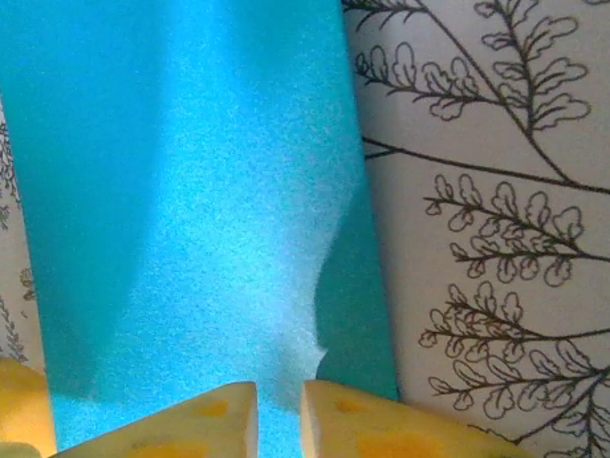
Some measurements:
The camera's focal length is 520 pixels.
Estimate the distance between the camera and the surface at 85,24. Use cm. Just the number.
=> 9.3
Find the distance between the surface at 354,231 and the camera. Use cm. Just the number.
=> 7.6
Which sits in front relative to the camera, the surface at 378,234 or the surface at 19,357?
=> surface at 378,234
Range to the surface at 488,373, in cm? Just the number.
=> 7.3
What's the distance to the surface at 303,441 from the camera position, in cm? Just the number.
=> 9.6
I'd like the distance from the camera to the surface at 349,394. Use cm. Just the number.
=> 8.4
